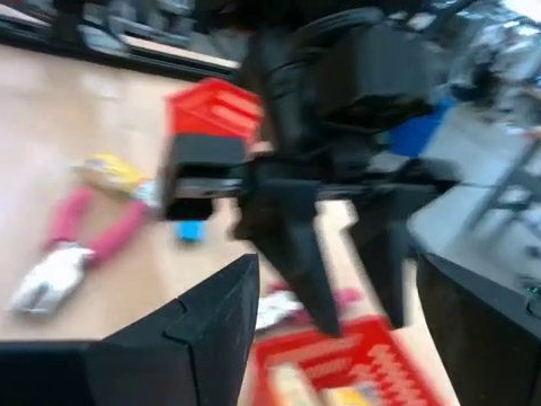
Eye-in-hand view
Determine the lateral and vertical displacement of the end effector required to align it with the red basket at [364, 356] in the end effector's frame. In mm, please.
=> right: 34, down: 140
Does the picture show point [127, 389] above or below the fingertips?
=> below
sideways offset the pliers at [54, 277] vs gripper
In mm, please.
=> left: 182
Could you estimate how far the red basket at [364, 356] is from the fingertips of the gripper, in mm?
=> 183
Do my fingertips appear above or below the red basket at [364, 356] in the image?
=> above
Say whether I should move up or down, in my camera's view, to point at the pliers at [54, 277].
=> down
